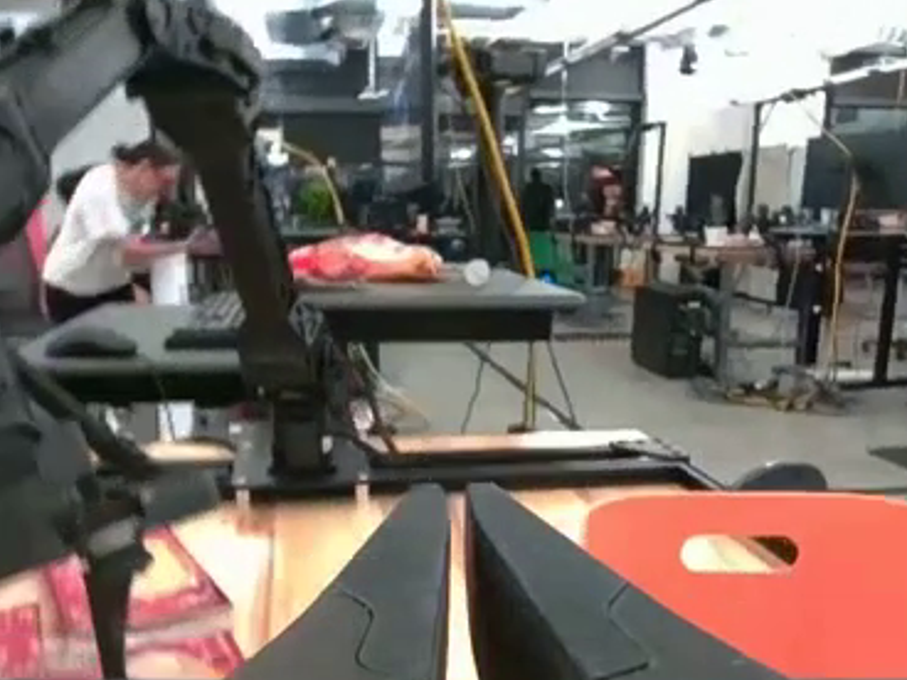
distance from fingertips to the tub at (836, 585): 0.376 m
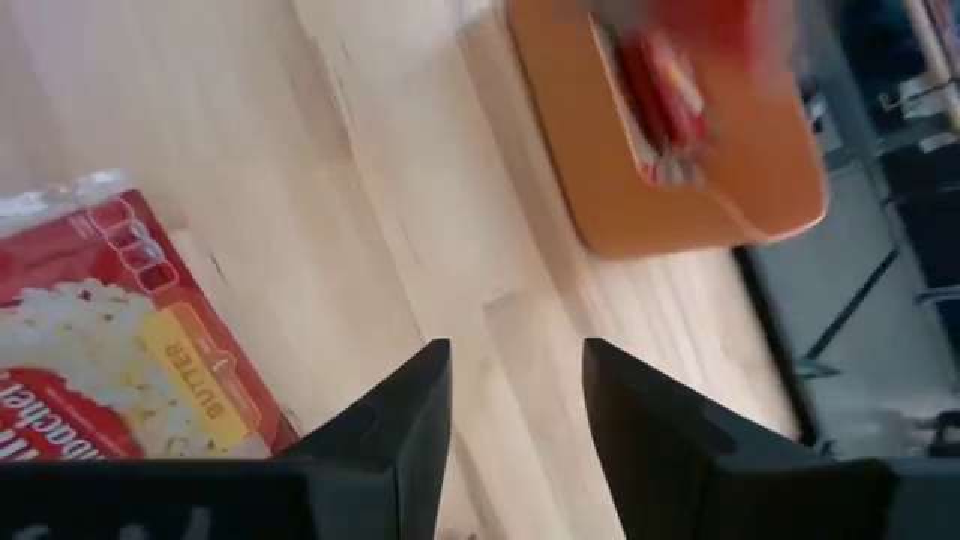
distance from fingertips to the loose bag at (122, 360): 0.167 m
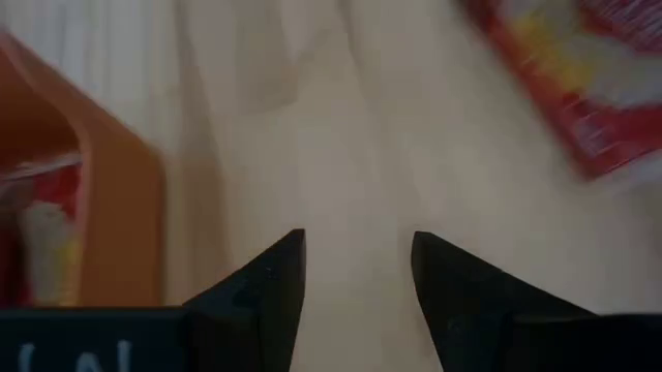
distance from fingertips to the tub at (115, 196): 0.148 m
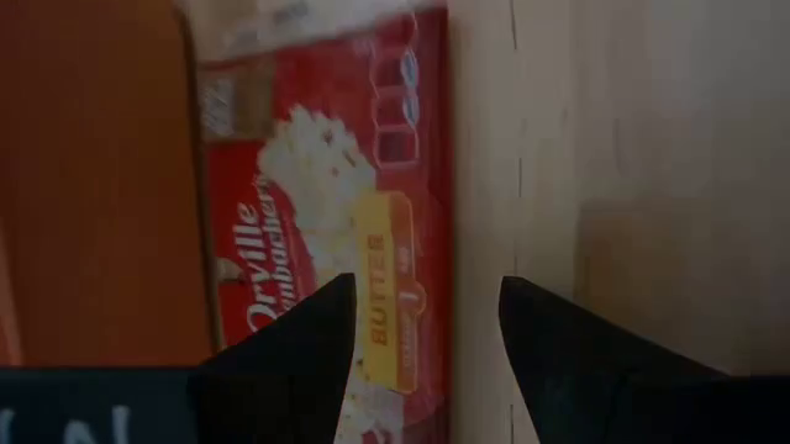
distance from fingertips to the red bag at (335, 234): 0.040 m
